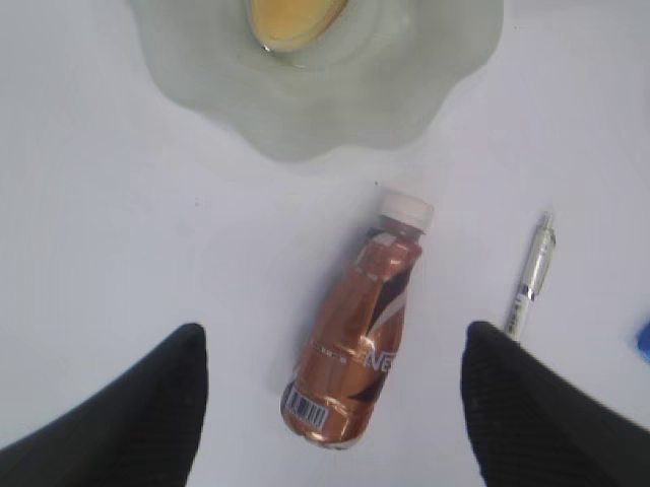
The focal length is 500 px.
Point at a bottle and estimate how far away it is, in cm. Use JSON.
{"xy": [355, 329], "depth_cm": 30.0}
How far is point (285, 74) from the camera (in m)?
0.332
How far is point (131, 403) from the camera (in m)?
0.083
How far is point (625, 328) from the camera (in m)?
0.367
